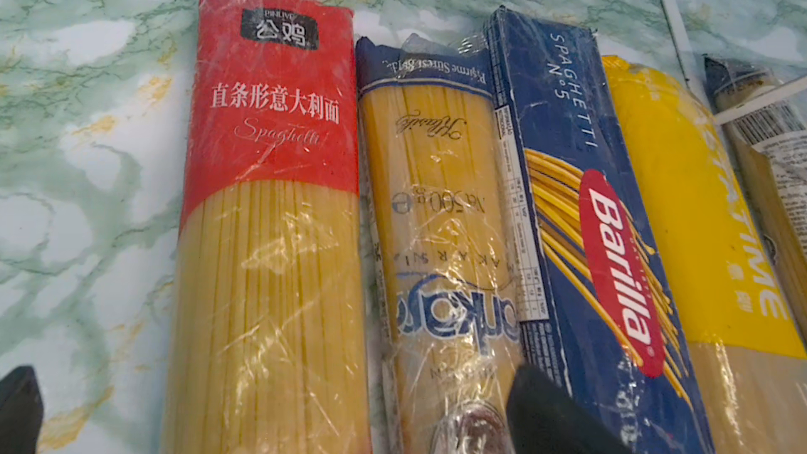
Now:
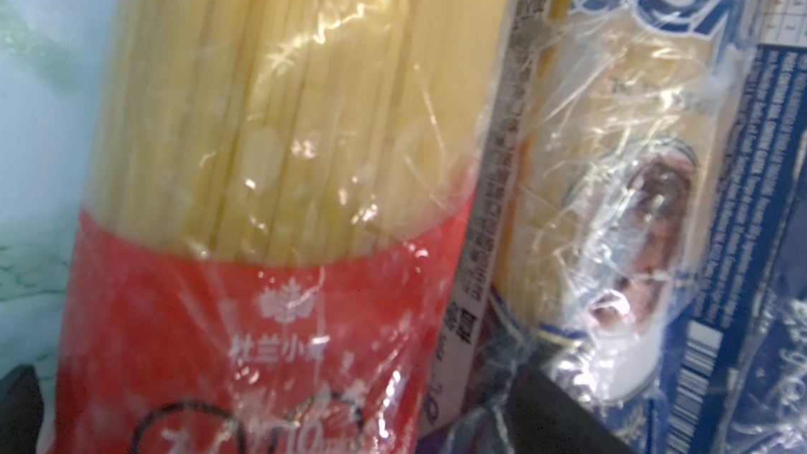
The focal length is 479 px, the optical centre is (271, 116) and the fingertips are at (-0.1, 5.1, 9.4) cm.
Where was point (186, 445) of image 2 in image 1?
out of view
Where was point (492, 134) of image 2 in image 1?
[387, 418]
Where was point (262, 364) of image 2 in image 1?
out of view
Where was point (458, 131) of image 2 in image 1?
[346, 424]
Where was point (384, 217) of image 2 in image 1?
out of view
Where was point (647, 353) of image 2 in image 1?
out of view
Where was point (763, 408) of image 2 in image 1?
out of view
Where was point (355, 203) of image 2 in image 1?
out of view
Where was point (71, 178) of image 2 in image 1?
out of view
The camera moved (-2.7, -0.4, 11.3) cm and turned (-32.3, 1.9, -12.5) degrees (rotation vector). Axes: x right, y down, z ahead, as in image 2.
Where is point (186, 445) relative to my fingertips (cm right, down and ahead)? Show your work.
In image 1: out of view, so can't triangulate
Depth by eye ~ 8.0 cm
Right of the camera ~ -1.4 cm
Down from the camera ~ 5.2 cm
From the fingertips = (right, down, depth) - fingertips = (-1.4, 5.2, 8.0) - (-0.1, 5.1, 9.4) = (-1.3, 0.1, -1.4) cm
Between the fingers? yes
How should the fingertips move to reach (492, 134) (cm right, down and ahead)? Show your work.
In image 1: (387, 418)
Lens distortion: small
With the camera's turn undone = (387, 418) rotated by (32.3, -1.9, 12.5) degrees = (323, 129)
Disparity in x = 323 - 492 = -169 px
Pixels from centre = 323 - 271 = 52 px
Depth = (focal length * move right - pixels from centre * move ahead) / disparity = (479 * (-2.7) - 52 * 11.3) / (-169) = (-1293.3 - 587.6) / (-169) = -1880.9 / (-169) = 11.1 cm
Right of the camera = (x - centre x) * depth / focal length = (492 - 271) * 11.1 / 479 = 5.1 cm
Down from the camera = (y - centre y) * depth / focal length = (134 - 116) * 11.1 / 479 = 0.4 cm
From the fingertips = (right, down, depth) - fingertips = (5.1, 0.4, 11.1) - (-0.1, 5.1, 9.4) = (5.2, -4.7, 1.7) cm
Between the fingers? no
